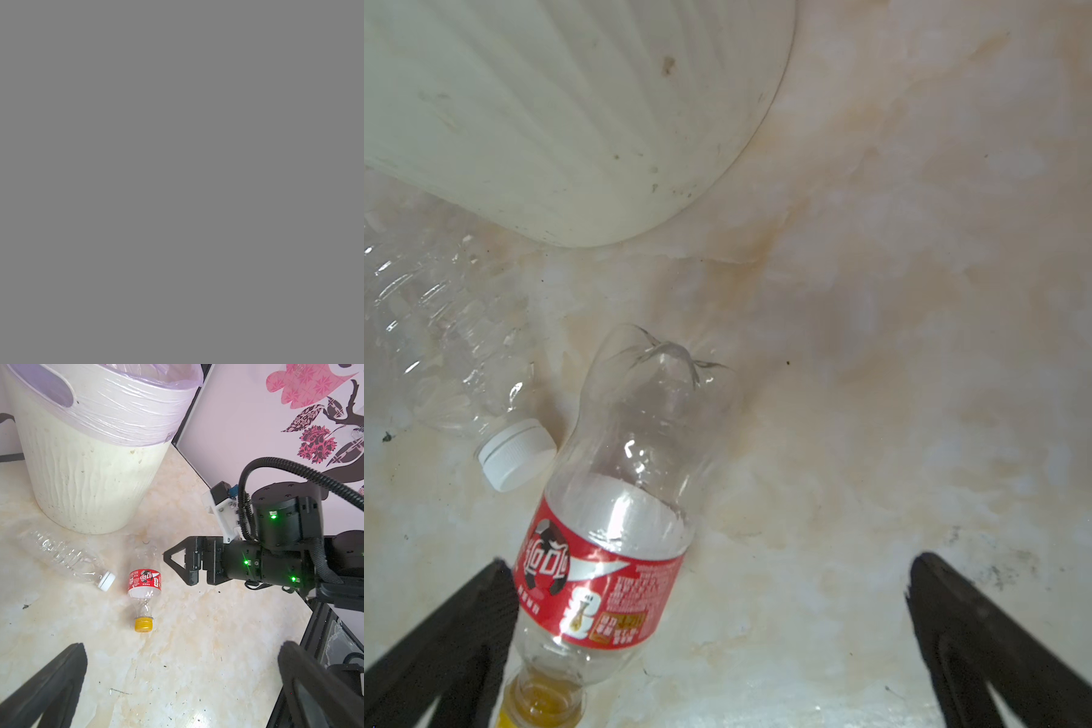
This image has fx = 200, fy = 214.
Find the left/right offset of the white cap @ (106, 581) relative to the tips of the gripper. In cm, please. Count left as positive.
12.8

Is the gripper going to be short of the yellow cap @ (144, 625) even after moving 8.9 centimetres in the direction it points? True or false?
True

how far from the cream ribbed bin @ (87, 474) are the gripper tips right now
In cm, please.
27.9

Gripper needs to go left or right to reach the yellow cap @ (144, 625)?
left

